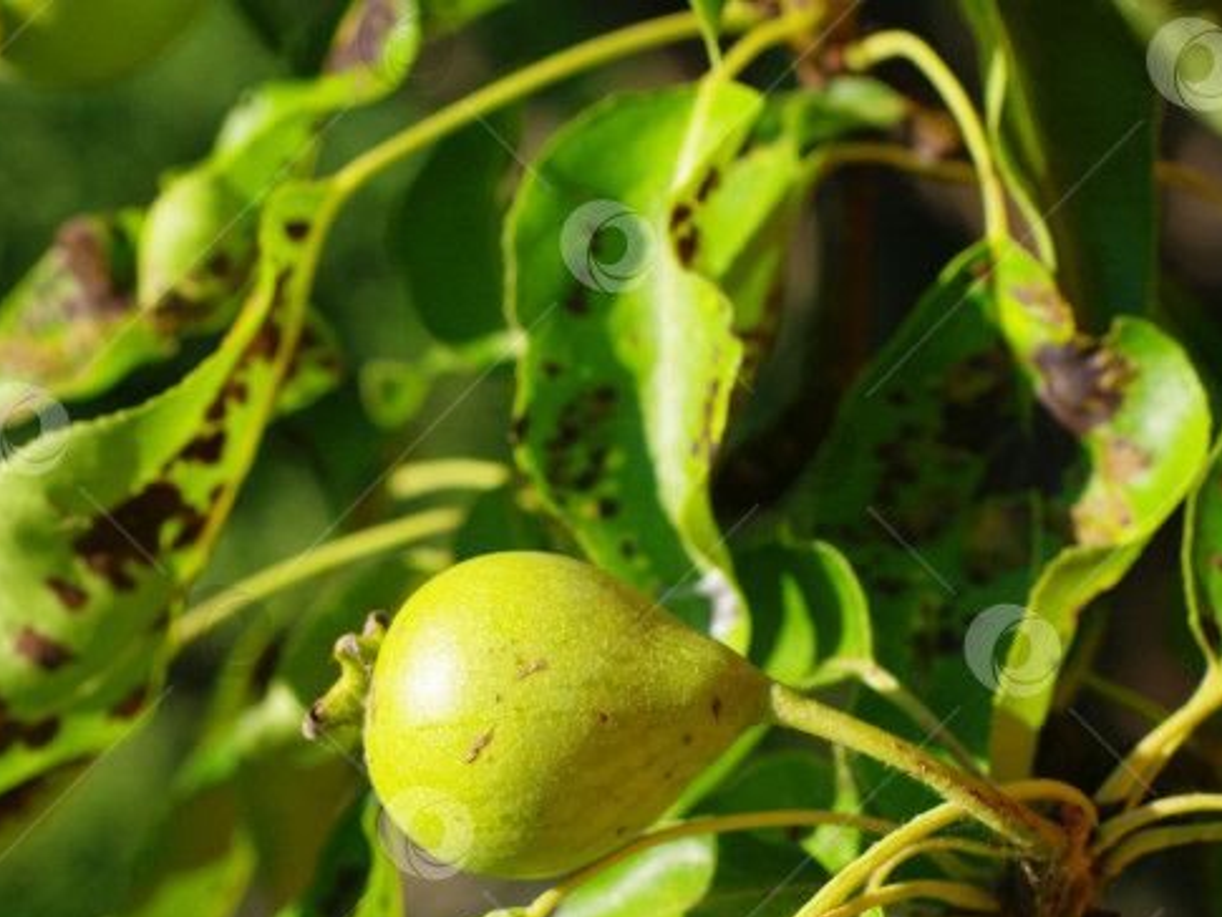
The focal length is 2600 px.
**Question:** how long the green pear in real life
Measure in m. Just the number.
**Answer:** 0.04

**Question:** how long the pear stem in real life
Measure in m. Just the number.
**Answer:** 0.03

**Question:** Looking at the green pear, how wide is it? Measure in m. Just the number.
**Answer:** 0.03

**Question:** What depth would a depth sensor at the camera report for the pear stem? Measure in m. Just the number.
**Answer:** 0.24

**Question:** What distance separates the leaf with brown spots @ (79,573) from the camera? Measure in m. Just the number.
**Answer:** 0.28

